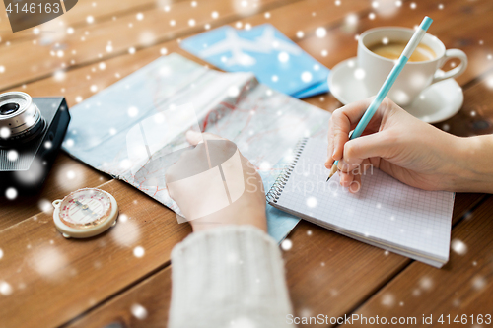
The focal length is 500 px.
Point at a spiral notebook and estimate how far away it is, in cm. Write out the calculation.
Pixel: (366, 208)
Edge pixels: (279, 176), (449, 237)
Apparent size = sqrt((449 - 279)**2 + (237 - 176)**2) = 181 px
Physical size ~ 14.7 cm
Depth = focal length * physical size / apparent size = 500 * 14.7 / 181 = 40.6 cm
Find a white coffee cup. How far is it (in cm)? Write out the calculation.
Pixel: (410, 70)
Edge pixels: (358, 60), (464, 69)
Apparent size = sqrt((464 - 358)**2 + (69 - 60)**2) = 106 px
Physical size ~ 10.5 cm
Depth = focal length * physical size / apparent size = 500 * 10.5 / 106 = 49.5 cm
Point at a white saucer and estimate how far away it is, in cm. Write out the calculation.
Pixel: (420, 108)
Edge pixels: (328, 80), (461, 105)
Apparent size = sqrt((461 - 328)**2 + (105 - 80)**2) = 135 px
Physical size ~ 14.2 cm
Depth = focal length * physical size / apparent size = 500 * 14.2 / 135 = 52.6 cm
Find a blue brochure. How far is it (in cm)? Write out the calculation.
Pixel: (261, 57)
Edge pixels: (182, 41), (326, 79)
Apparent size = sqrt((326 - 182)**2 + (79 - 41)**2) = 149 px
Physical size ~ 17.7 cm
Depth = focal length * physical size / apparent size = 500 * 17.7 / 149 = 59.4 cm
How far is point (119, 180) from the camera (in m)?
0.439
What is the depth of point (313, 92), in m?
0.540
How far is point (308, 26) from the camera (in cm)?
65.2
